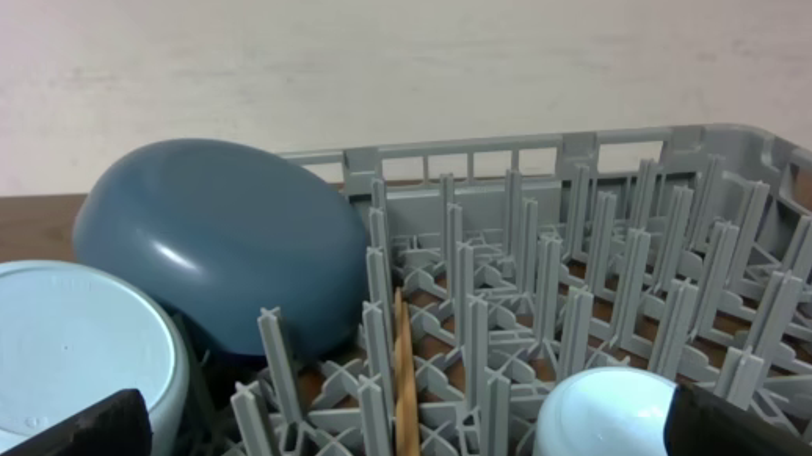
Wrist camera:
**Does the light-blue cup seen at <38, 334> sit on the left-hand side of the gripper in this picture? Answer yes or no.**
yes

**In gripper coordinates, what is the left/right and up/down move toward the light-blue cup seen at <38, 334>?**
14.2 centimetres left, 4.0 centimetres down.

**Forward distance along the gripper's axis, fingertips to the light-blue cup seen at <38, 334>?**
8.8 centimetres forward.

